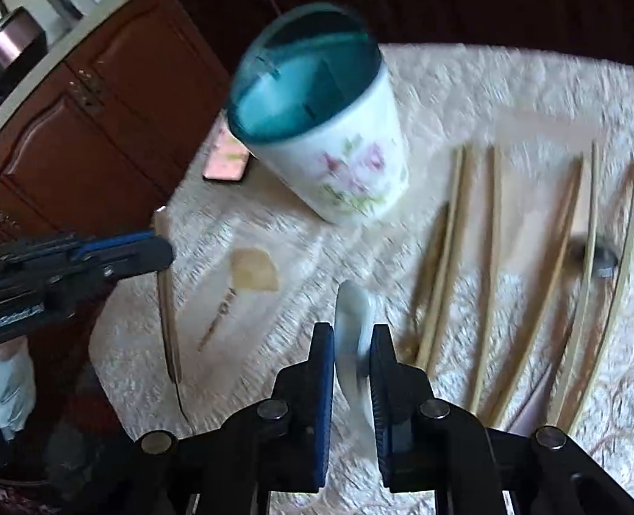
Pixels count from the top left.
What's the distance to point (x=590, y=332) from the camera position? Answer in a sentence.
The camera is separated from point (x=590, y=332) by 17.5 cm.
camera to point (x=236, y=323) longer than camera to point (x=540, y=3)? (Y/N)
N
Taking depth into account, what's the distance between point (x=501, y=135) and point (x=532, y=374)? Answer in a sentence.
distance from point (x=501, y=135) to point (x=532, y=374) is roughly 18.9 cm
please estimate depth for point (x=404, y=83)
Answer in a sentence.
Point (x=404, y=83) has a depth from the camera of 32.3 cm.
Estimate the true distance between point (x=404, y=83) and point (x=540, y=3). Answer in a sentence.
The straight-line distance between point (x=404, y=83) and point (x=540, y=3) is 51.1 cm.
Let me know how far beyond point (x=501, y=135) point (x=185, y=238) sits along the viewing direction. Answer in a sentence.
The depth gap between point (x=501, y=135) and the farther point (x=185, y=238) is 11.9 cm.
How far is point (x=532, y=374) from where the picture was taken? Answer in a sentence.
The distance from the camera to point (x=532, y=374) is 18.1 cm.
